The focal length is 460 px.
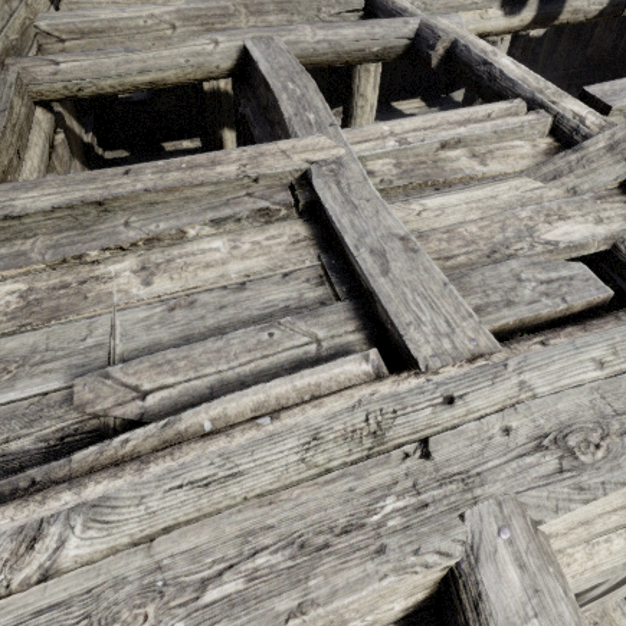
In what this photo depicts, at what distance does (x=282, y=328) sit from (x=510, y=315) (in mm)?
1161

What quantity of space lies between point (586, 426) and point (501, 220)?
4.87ft

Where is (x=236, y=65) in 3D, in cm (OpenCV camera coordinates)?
(-80, -262, 465)

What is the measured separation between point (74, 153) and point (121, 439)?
244 inches

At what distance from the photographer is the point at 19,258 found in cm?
281

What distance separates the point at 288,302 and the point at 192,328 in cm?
52

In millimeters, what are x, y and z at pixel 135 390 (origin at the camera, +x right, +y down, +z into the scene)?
(-789, 335, 2194)

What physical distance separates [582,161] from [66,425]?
3.48 metres

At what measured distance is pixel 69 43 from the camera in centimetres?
544

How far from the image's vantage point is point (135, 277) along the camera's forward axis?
2.71 metres

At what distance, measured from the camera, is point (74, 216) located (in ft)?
9.71

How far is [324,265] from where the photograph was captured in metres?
2.68

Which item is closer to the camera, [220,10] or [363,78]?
[220,10]

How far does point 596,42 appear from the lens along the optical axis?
33.5 ft

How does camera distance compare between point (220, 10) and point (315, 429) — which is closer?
point (315, 429)

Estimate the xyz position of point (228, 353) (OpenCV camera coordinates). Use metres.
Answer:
(-0.40, 0.18, 2.29)

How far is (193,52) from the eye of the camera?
4.47 meters

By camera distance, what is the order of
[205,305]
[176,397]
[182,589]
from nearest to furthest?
1. [182,589]
2. [176,397]
3. [205,305]

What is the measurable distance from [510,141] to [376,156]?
1103mm

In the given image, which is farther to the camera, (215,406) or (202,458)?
(215,406)

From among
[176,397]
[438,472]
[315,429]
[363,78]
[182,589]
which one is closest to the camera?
[182,589]

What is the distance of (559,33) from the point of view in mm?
9740

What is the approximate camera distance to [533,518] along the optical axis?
1649 millimetres
